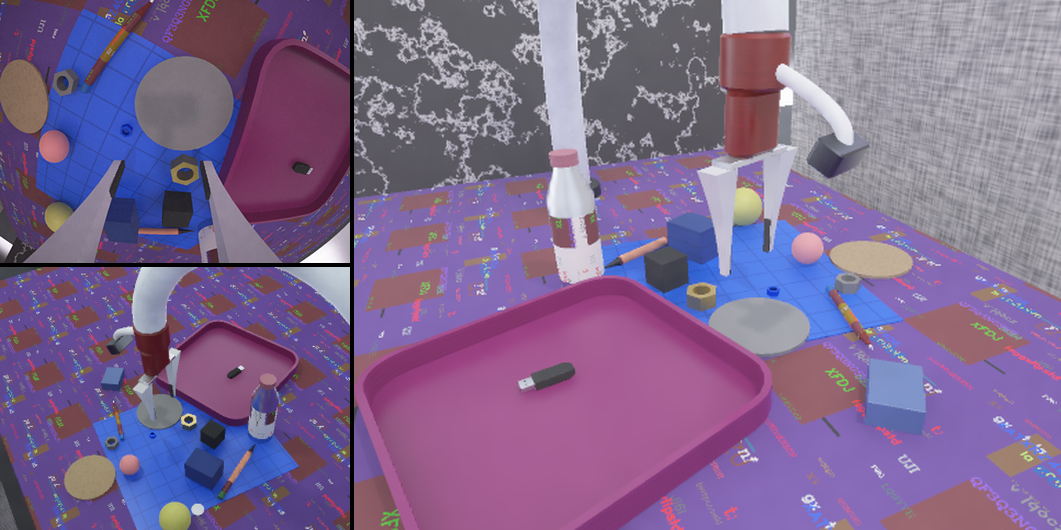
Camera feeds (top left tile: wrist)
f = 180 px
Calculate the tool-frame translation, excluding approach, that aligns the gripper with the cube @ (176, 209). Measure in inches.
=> That's 0.5 inches to the right and 3.6 inches down.
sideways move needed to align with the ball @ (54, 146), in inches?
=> That's 4.9 inches to the left.
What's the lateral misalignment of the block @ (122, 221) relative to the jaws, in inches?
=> Looks like 2.3 inches to the left.
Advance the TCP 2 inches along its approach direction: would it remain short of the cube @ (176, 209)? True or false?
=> false
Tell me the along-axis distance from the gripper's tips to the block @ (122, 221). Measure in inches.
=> Approx. 0.5 inches.
